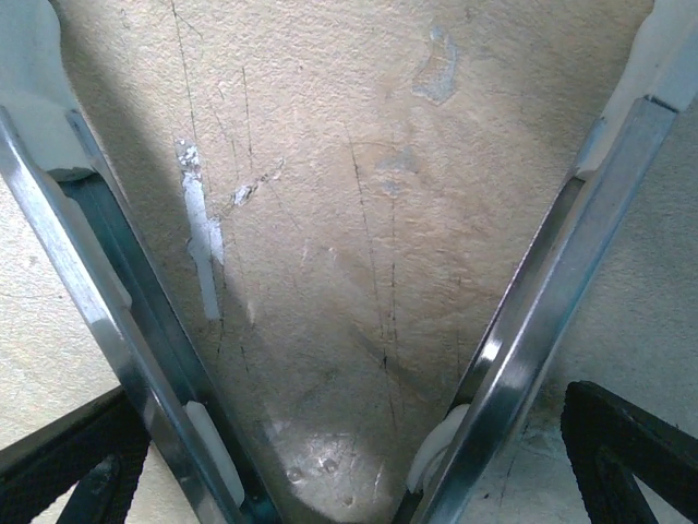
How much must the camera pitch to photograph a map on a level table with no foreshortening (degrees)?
8
